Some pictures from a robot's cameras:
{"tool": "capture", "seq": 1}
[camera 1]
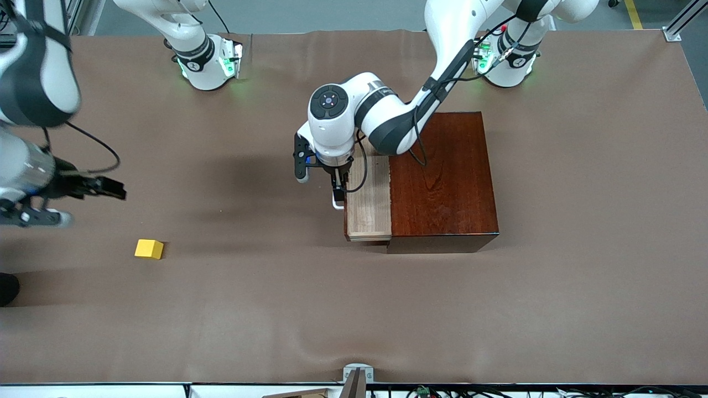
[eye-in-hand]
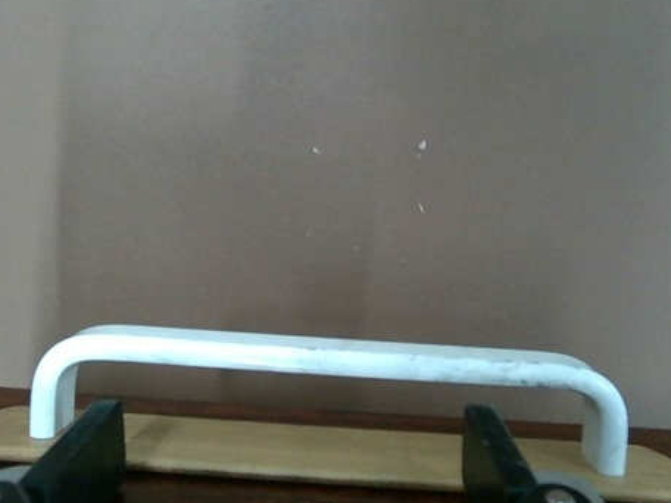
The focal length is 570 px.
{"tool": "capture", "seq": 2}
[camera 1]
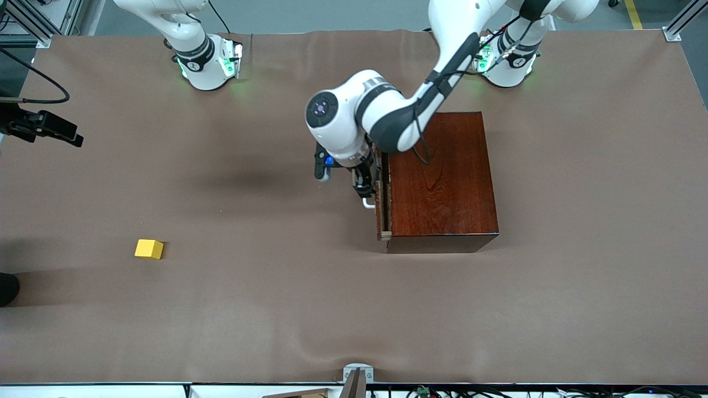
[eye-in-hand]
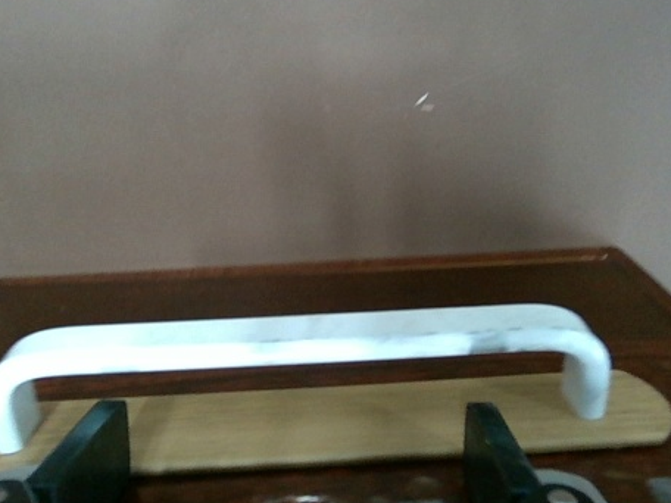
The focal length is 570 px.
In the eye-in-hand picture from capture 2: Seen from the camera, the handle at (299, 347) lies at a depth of one hundred forty-one millimetres.
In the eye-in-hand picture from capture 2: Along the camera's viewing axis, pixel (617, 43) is two hundred sixty-five millimetres out.
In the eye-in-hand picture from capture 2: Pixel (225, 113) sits two hundred seventy-two millimetres from the camera.
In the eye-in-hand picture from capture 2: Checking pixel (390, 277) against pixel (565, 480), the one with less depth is pixel (565, 480).
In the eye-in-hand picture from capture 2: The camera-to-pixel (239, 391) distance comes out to one hundred eighty-three millimetres.
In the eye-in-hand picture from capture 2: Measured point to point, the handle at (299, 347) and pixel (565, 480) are seventy-eight millimetres apart.
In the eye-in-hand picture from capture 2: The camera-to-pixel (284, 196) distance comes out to two hundred ninety-three millimetres.
